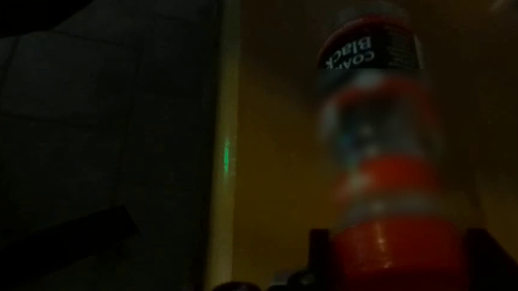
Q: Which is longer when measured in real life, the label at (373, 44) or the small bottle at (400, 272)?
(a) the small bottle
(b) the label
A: (a) the small bottle
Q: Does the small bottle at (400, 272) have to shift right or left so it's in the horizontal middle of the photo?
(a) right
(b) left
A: (b) left
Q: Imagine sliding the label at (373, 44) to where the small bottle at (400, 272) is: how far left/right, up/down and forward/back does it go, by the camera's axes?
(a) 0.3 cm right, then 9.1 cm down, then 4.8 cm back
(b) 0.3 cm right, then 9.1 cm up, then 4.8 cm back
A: (a) 0.3 cm right, then 9.1 cm down, then 4.8 cm back
